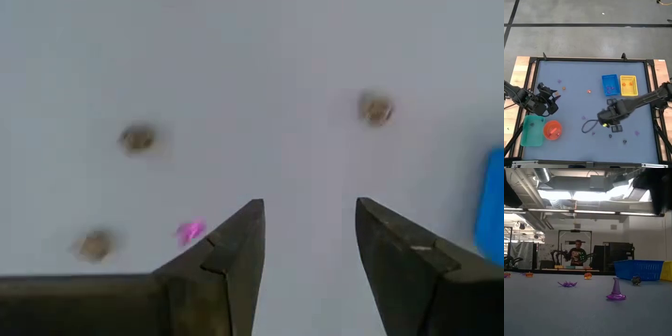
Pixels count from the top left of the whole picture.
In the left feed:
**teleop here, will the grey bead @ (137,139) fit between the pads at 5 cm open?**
yes

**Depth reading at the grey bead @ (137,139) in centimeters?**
The distance between the lens and the grey bead @ (137,139) is 21.8 cm.

